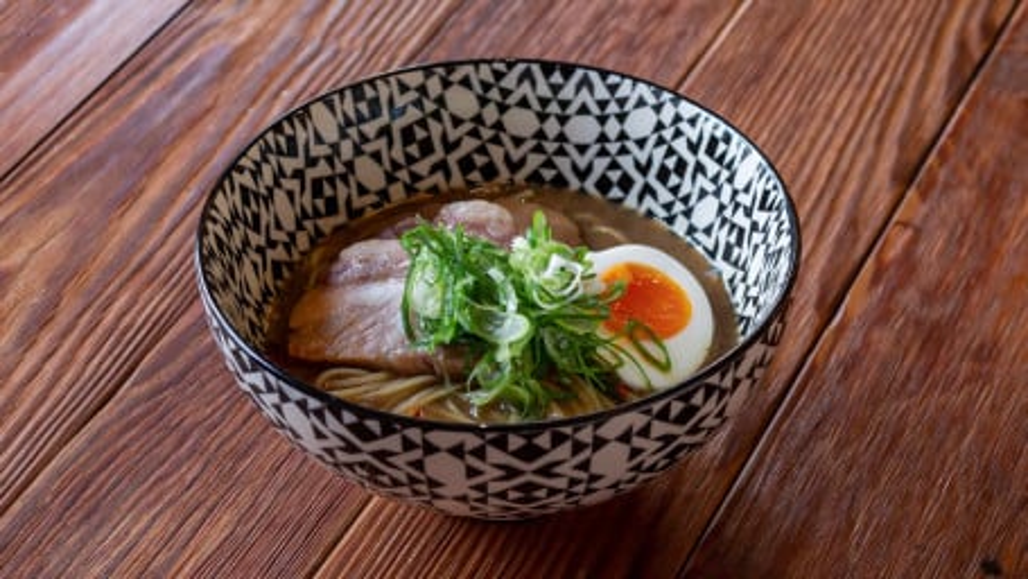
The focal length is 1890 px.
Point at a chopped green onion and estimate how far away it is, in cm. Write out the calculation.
Position in the image: (514, 313)
Edges: (410, 265), (667, 358)
Size in the image = sqrt((667 - 410)^2 + (358 - 265)^2) = 273 px
True size ≈ 8.0 cm
Depth = focal length * true size / size in the image = 1890 * 8.0 / 273 = 55.4 cm
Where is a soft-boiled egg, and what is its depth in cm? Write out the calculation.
Position in the image: (656, 310)
Edges: (629, 245), (683, 381)
Size in the image = sqrt((683 - 629)^2 + (381 - 245)^2) = 146 px
True size ≈ 4.5 cm
Depth = focal length * true size / size in the image = 1890 * 4.5 / 146 = 58.3 cm
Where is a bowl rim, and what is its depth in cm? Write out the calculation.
Position in the image: (523, 424)
Edges: (197, 261), (798, 274)
Size in the image = sqrt((798 - 197)^2 + (274 - 261)^2) = 601 px
True size ≈ 16.4 cm
Depth = focal length * true size / size in the image = 1890 * 16.4 / 601 = 51.6 cm
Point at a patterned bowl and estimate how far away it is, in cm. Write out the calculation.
Position in the image: (477, 150)
Edges: (197, 268), (798, 258)
Size in the image = sqrt((798 - 197)^2 + (268 - 258)^2) = 601 px
True size ≈ 18.8 cm
Depth = focal length * true size / size in the image = 1890 * 18.8 / 601 = 59.1 cm
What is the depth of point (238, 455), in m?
0.57
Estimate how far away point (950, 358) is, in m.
0.60
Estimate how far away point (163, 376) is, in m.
0.59
